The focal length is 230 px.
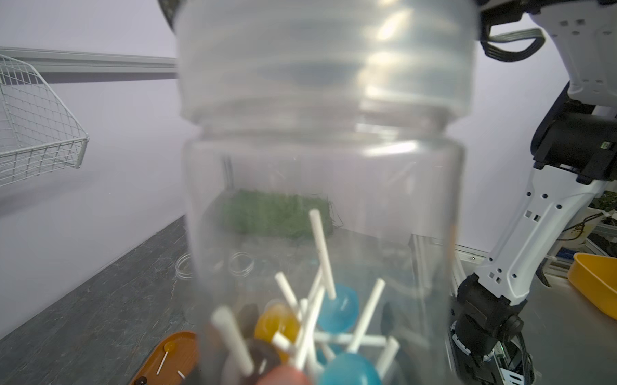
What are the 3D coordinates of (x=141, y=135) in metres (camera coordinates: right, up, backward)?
(-0.408, 0.130, -0.571)

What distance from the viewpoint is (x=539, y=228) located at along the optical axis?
28.9cm

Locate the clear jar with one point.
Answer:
(324, 198)

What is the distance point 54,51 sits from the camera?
0.386 metres

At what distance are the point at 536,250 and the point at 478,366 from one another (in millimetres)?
233

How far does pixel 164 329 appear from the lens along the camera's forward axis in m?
0.420

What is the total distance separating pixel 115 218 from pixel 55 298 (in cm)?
16.7

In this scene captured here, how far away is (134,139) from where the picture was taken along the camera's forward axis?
557mm

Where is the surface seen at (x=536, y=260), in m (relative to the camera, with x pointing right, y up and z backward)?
(0.308, -0.085, -0.304)

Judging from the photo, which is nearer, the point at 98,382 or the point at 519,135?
the point at 98,382

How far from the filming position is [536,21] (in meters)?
0.187

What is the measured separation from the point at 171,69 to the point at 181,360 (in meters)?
0.597

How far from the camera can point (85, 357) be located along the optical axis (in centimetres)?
37.5

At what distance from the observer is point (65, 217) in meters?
0.464

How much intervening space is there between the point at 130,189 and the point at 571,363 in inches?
38.75

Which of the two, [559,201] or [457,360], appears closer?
[559,201]

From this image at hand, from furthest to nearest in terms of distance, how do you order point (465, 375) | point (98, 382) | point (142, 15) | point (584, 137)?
point (142, 15), point (465, 375), point (98, 382), point (584, 137)

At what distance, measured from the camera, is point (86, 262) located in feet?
1.674
